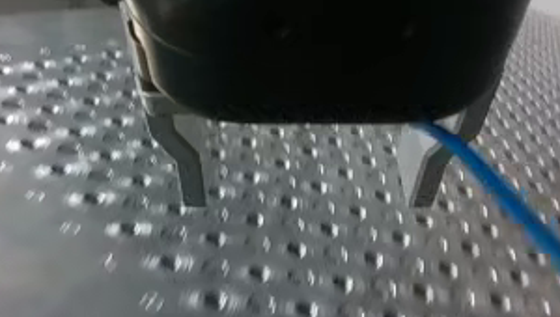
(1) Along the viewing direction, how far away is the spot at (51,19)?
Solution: 12.5 inches
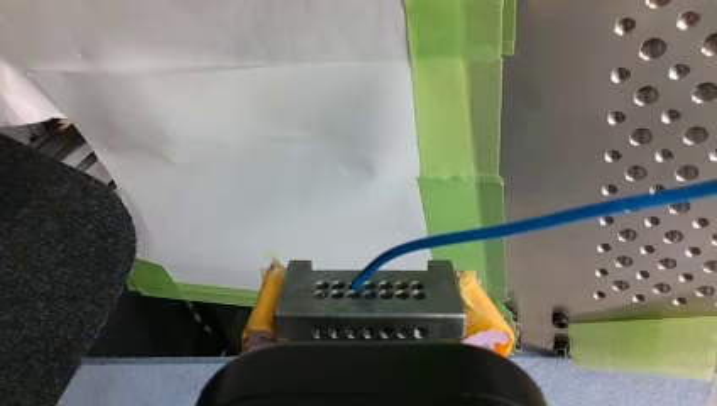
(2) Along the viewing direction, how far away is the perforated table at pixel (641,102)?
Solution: 8.3 inches
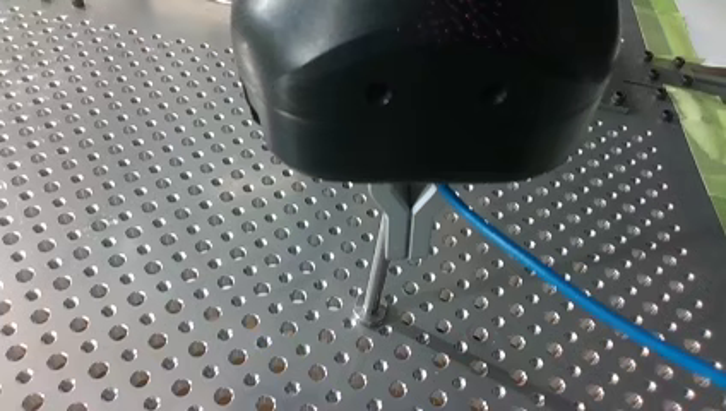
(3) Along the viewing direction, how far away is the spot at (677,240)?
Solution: 13.4 inches
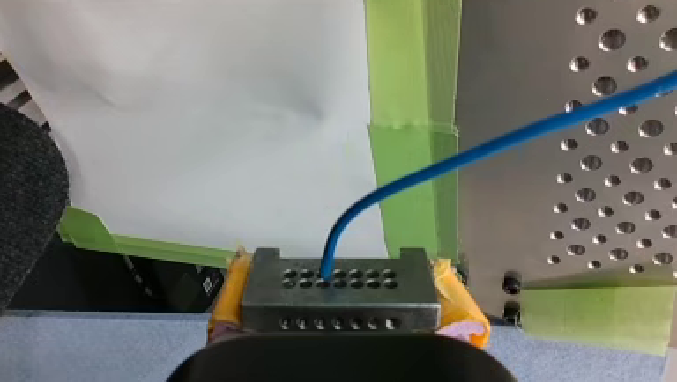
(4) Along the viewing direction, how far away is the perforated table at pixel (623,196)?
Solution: 9.9 inches
